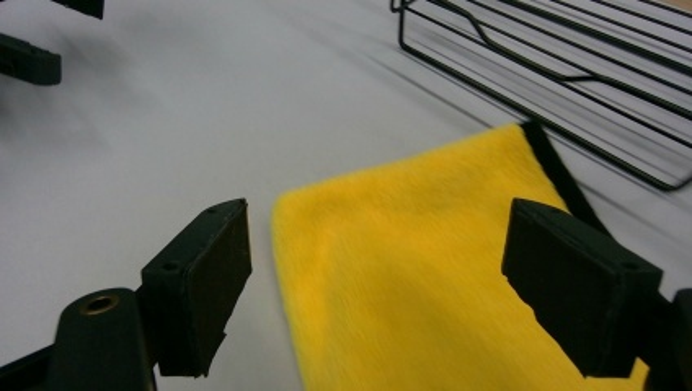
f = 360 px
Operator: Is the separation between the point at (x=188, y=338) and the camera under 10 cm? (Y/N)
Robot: Y
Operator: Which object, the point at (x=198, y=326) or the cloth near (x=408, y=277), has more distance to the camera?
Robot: the cloth near (x=408, y=277)
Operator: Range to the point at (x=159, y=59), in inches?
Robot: 11.3 in
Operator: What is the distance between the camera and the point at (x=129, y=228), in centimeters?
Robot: 20.2 cm
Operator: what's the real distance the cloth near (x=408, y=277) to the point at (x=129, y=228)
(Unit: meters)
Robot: 0.159 m
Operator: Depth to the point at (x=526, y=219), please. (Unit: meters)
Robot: 0.088 m
